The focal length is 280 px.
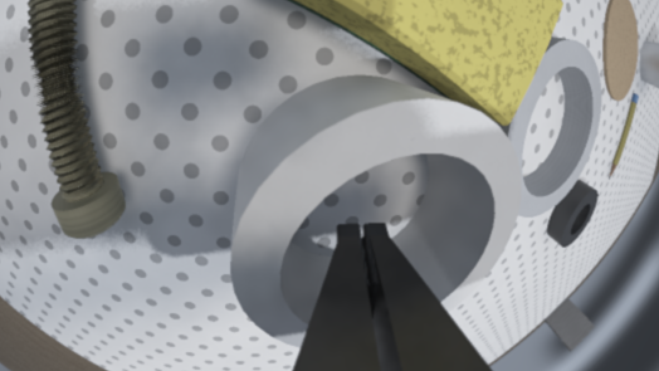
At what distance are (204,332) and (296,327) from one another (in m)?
0.10

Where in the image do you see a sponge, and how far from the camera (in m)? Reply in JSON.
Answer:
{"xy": [431, 13], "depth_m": 0.063}

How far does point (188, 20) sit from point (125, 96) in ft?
0.12

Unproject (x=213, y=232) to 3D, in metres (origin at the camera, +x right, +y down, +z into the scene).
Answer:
(-0.052, 0.021, 0.118)

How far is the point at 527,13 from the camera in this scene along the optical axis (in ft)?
0.22

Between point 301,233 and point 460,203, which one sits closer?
point 460,203

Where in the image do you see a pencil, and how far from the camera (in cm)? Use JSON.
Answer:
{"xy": [624, 132], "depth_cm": 17.3}

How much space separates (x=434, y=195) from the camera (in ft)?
0.42

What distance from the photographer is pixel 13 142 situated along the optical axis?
0.232 ft

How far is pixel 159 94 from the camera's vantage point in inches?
3.40

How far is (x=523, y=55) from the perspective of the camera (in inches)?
2.95

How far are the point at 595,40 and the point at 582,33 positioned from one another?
0.02 meters

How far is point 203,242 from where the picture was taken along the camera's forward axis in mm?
120

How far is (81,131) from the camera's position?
69 mm

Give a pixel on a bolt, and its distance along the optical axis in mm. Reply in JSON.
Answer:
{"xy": [69, 145], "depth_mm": 66}

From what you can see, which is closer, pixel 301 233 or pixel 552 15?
pixel 552 15

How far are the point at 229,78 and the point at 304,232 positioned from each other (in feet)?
0.25

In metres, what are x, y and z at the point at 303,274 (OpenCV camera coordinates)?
(-0.011, 0.038, 0.116)

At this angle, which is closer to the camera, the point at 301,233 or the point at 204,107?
the point at 204,107

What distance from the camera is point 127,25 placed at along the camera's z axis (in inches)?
2.79

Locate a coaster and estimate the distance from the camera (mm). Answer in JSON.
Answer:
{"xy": [615, 49], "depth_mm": 122}
